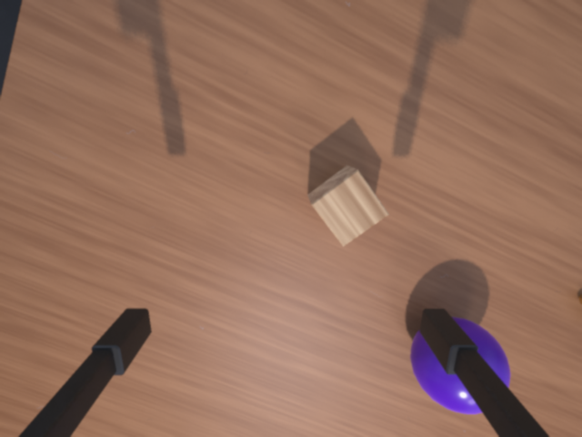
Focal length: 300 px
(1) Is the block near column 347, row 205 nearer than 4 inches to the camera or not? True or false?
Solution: false
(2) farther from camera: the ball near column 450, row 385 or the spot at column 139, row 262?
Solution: spot at column 139, row 262
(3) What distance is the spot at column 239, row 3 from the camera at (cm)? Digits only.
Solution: 15.8
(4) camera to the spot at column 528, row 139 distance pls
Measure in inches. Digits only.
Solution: 7.0
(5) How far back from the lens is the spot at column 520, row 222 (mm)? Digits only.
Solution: 189
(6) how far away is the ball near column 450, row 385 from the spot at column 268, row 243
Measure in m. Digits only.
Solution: 0.127
